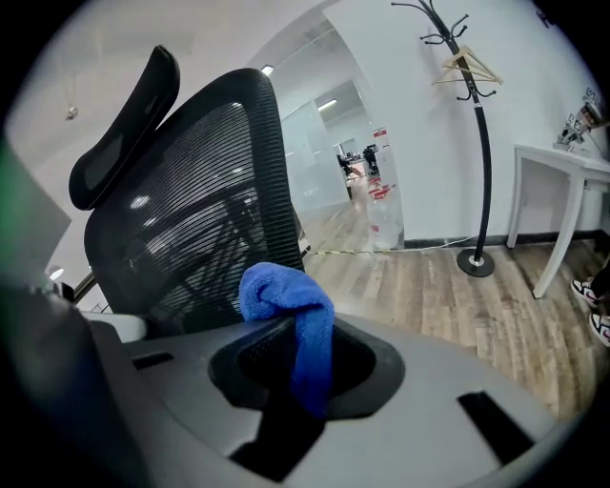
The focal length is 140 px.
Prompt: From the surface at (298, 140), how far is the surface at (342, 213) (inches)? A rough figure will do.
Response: 80 inches or so.

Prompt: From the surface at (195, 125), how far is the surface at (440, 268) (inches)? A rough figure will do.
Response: 54 inches or so.

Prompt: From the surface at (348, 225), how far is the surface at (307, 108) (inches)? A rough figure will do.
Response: 106 inches or so.

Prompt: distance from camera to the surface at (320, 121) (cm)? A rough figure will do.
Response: Looks like 248 centimeters.

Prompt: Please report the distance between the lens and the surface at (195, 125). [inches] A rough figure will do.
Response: Approximately 5 inches.

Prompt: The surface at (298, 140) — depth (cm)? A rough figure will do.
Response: Maybe 290 centimeters.

